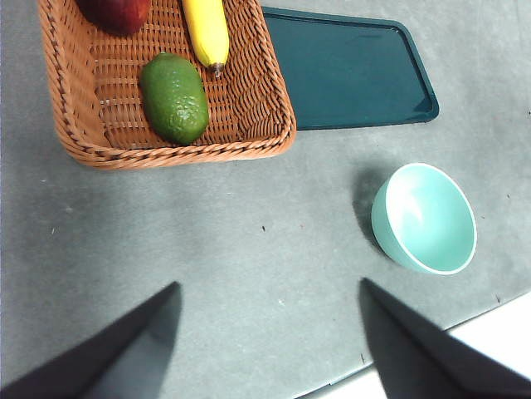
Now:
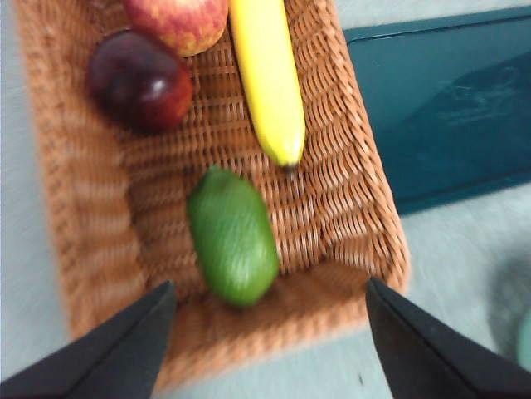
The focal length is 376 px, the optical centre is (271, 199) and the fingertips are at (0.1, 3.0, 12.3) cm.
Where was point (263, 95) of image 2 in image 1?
[200, 18]
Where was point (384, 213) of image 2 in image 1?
[281, 94]
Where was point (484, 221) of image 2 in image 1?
[350, 142]
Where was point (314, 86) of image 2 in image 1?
[236, 23]
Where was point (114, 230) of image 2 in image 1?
[85, 84]
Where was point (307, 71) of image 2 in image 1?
[231, 15]
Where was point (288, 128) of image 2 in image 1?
[217, 40]
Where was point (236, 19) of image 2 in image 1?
out of view
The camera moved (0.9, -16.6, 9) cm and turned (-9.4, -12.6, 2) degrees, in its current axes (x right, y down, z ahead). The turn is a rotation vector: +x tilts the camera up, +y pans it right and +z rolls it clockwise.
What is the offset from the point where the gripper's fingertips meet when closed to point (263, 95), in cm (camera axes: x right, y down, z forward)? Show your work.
Same point in image 1: (200, 18)
Lens distortion: small
Without the rotation = (200, 18) rotated by (9.4, 12.6, -2) degrees = (273, -59)
Shift in y = -59 - 95 = -154 px
Pixels from centre = -59 - 199 = -258 px
Depth = (focal length * move down - pixels from centre * move ahead) / shift = (376 * (-16.6) - (-258) * 9) / (-154) = (-6241.6 - (-2322)) / (-154) = -3919.6 / (-154) = 25.5 cm
Right of the camera = (x - centre x) * depth / focal length = (263 - 271) * 25.5 / 376 = -0.5 cm
Down from the camera = (y - centre y) * depth / focal length = (95 - 199) * 25.5 / 376 = -7.1 cm
From the fingertips = (right, down, depth) - fingertips = (-0.5, -7.1, 25.5) - (0.1, 3.0, 12.3) = (-0.6, -10.1, 13.2) cm
Is that point where the fingertips would close? no
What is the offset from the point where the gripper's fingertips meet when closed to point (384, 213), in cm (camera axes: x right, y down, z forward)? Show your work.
Same point in image 1: (281, 94)
Lens distortion: small
Without the rotation = (281, 94) rotated by (9.4, 12.6, -2) degrees = (364, 17)
Shift in y = 17 - 213 = -196 px
Pixels from centre = 17 - 199 = -182 px
Depth = (focal length * move down - pixels from centre * move ahead) / shift = (376 * (-16.6) - (-182) * 9) / (-196) = (-6241.6 - (-1638)) / (-196) = -4603.6 / (-196) = 23.5 cm
Right of the camera = (x - centre x) * depth / focal length = (384 - 271) * 23.5 / 376 = 7.1 cm
Down from the camera = (y - centre y) * depth / focal length = (213 - 199) * 23.5 / 376 = 0.9 cm
From the fingertips = (right, down, depth) - fingertips = (7.1, 0.9, 23.5) - (0.1, 3.0, 12.3) = (7.0, -2.1, 11.2) cm
Is that point where the fingertips would close? no
